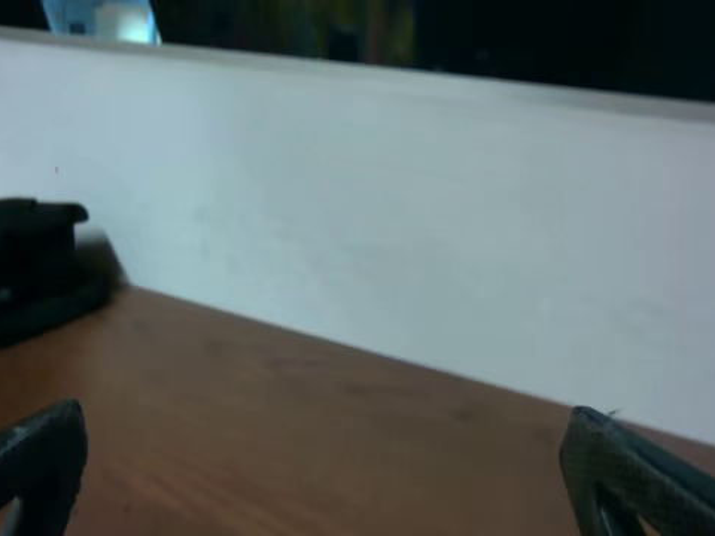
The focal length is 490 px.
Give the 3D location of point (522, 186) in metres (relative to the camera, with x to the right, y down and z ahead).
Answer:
(0.193, -0.096, 0.583)

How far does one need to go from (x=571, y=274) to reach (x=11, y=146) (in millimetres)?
883

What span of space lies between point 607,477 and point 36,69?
2.978 feet

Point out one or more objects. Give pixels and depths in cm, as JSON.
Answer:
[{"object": "white wall", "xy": [449, 224], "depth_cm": 61.7}]

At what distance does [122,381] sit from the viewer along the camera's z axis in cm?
52.9

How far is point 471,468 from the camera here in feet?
1.628

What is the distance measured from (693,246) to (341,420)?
432 millimetres

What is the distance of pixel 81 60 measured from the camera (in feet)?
2.277

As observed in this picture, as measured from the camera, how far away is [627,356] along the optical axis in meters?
0.603

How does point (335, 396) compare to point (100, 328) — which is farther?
point (100, 328)

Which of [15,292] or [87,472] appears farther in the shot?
[15,292]

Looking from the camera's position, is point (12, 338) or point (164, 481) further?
point (12, 338)

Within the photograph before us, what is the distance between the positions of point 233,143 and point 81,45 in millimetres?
294

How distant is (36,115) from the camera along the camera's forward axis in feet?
2.433

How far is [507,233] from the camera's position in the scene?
1.973 ft

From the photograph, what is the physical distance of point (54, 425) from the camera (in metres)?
0.084

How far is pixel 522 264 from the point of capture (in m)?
0.606

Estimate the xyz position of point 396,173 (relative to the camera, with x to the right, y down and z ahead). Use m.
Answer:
(0.049, -0.120, 0.617)
